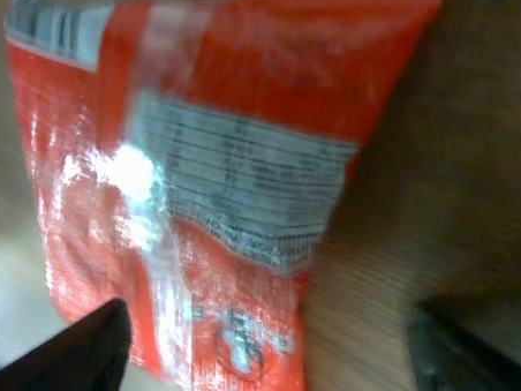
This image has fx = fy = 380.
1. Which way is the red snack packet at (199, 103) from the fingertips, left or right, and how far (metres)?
left 0.016
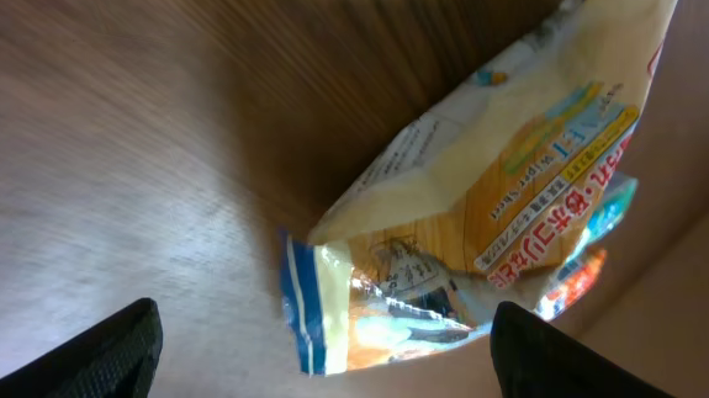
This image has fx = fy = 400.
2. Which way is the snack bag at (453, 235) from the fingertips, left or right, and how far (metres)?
right 0.046
